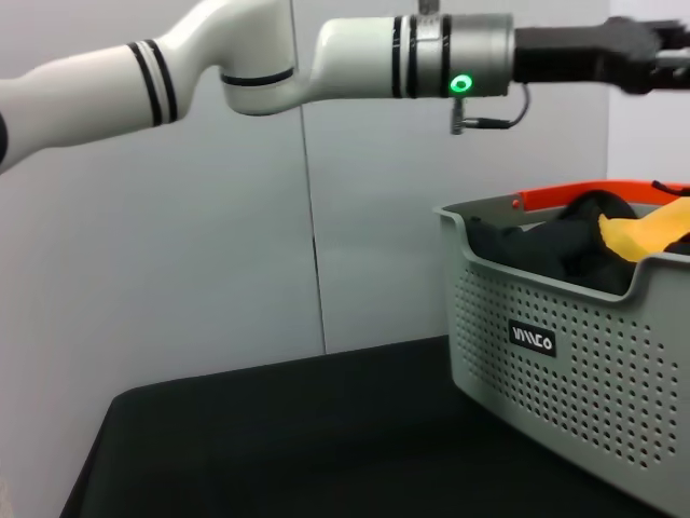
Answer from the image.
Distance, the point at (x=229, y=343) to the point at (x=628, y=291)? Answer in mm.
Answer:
491 millimetres.
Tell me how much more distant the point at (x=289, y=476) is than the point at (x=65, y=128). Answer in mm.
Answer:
169 millimetres.
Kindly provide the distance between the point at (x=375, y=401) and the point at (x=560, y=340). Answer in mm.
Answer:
227 millimetres.
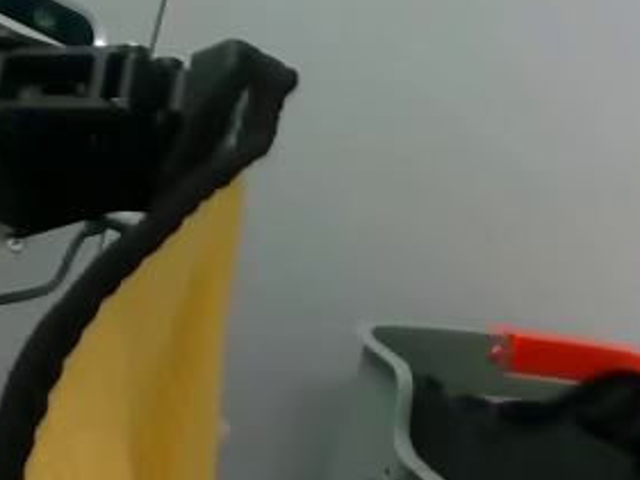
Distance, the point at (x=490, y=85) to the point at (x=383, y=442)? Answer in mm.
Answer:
281 millimetres.
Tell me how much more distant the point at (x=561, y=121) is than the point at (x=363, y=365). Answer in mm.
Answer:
188 millimetres.
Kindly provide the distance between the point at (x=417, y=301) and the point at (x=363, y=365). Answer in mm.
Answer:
197 millimetres.
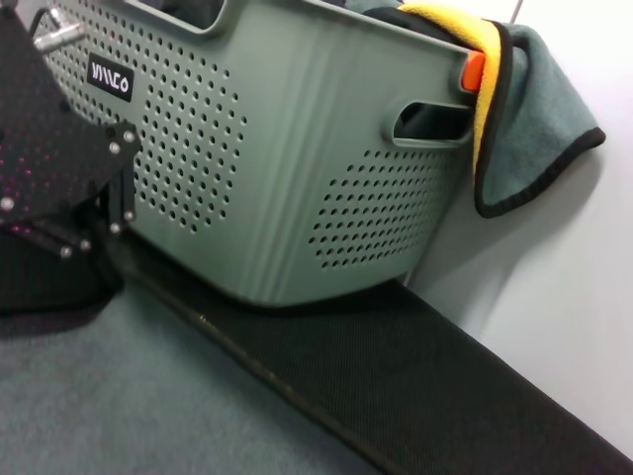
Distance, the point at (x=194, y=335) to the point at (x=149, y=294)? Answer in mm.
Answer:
47 millimetres.
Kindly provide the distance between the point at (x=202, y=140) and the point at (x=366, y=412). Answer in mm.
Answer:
189 millimetres.
